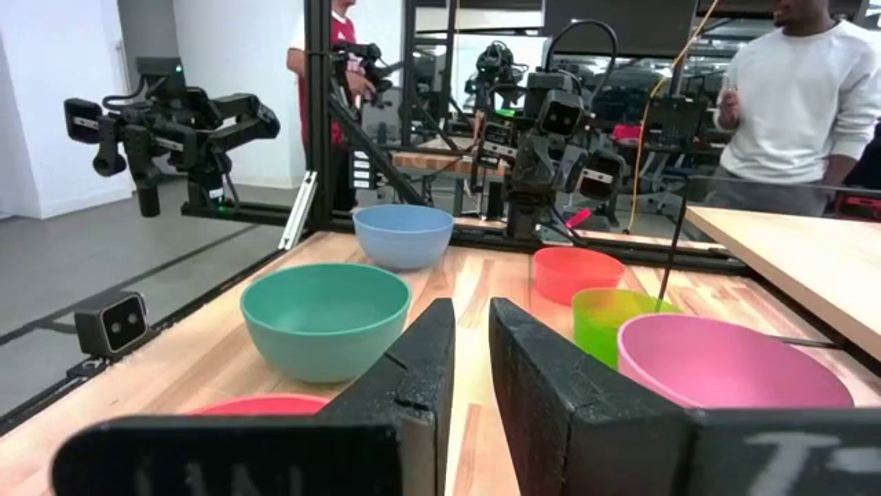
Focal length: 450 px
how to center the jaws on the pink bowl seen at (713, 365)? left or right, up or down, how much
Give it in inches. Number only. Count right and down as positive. [+9.2, +7.0]
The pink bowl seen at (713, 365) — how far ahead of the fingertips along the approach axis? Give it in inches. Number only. 9.3
